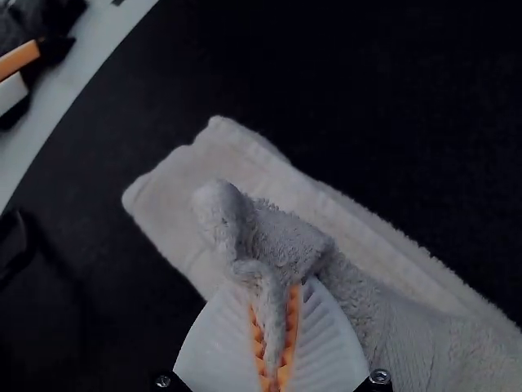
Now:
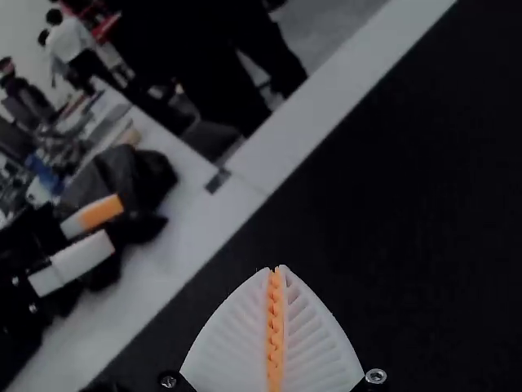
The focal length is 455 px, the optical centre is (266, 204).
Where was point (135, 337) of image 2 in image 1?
[40, 160]
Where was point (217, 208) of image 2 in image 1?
[122, 14]
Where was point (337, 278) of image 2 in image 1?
[244, 39]
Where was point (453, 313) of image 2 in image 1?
[385, 55]
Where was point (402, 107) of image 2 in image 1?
out of view
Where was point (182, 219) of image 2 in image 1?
[88, 35]
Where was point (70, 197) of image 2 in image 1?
out of view
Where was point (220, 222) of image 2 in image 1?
[124, 25]
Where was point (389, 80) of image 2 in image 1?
out of view
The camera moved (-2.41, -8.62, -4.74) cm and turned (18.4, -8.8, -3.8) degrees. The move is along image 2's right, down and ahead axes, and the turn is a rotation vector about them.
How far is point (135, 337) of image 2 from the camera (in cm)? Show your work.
Same point in image 1: (40, 160)
Lens distortion: too large to triangulate
Estimated depth: about 55.9 cm
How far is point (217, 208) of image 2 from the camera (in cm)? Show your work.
Same point in image 1: (122, 14)
Lens distortion: too large to triangulate
Estimated depth: about 65.3 cm
